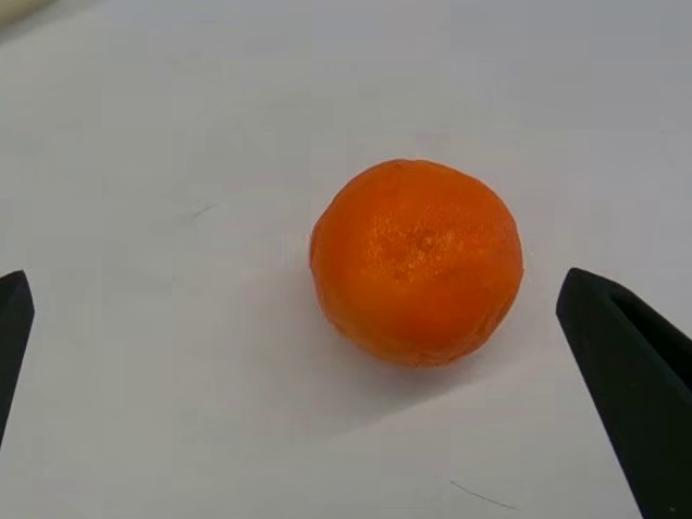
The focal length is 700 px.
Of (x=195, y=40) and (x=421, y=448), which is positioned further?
(x=195, y=40)

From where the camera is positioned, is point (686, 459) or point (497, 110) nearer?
point (686, 459)

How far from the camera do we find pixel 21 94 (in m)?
0.33

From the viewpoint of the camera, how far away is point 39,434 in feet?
0.93

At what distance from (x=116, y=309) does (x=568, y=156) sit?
203mm

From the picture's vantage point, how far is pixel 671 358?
0.10m

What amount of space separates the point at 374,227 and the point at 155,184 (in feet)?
0.42

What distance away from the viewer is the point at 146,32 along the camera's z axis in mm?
338

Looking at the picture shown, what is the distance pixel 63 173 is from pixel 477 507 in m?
0.23

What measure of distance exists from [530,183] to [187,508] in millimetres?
196

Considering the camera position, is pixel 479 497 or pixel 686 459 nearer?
pixel 686 459

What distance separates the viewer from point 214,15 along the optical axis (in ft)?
1.11

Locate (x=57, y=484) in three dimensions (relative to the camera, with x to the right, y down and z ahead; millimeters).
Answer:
(-122, 95, 276)

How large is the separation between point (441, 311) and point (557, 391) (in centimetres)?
8.5

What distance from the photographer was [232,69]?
0.33m

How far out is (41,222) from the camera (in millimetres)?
311

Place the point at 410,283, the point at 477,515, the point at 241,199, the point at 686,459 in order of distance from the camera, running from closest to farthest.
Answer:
the point at 686,459, the point at 410,283, the point at 477,515, the point at 241,199

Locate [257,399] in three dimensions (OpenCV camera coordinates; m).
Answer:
(-0.037, 0.058, 0.286)

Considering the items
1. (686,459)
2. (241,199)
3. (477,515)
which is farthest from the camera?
(241,199)

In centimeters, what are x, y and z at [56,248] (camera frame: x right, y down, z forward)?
(-13.2, -0.5, 30.7)

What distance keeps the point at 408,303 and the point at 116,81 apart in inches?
7.57

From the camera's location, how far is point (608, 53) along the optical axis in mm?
326

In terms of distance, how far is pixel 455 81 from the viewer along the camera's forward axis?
0.33 m
